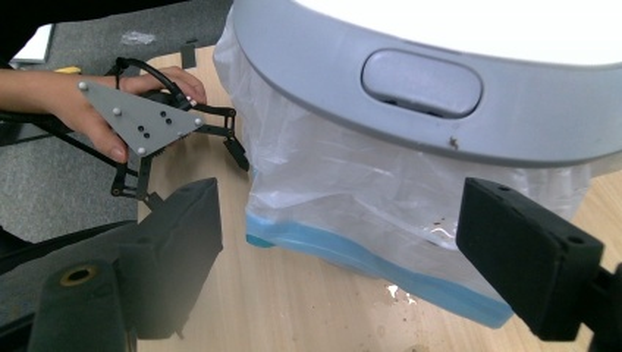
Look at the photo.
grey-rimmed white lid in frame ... YES
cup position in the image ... no cup in this image
